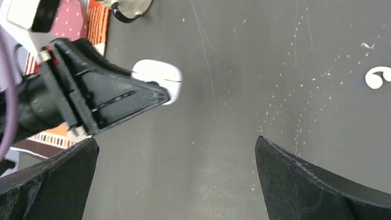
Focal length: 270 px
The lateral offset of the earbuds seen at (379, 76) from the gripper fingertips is 22 cm to the right.
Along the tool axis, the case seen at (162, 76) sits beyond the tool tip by 12 cm.
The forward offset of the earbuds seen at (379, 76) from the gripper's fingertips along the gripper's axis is 13 cm.
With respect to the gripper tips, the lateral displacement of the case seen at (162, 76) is 2 cm to the left.
